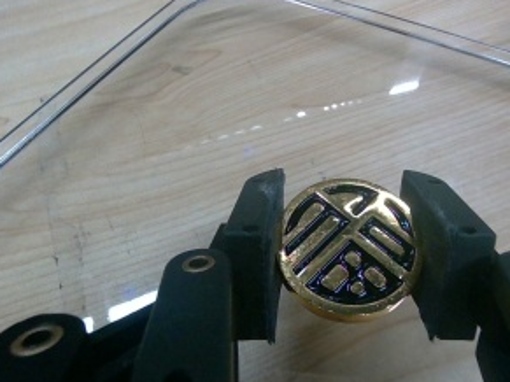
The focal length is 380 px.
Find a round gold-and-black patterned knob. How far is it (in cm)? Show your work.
Position in the image: (349, 261)
Edges: (281, 263), (412, 237)
Apparent size = √((412 − 281)² + (263 − 237)²) = 134 px
Physical size ≈ 3.0 cm
Distance from the camera = focal length × physical size / apparent size = 380 × 3.0 / 134 = 8.5 cm
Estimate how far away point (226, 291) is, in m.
0.064
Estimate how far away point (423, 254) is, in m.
0.085
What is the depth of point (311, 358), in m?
0.113
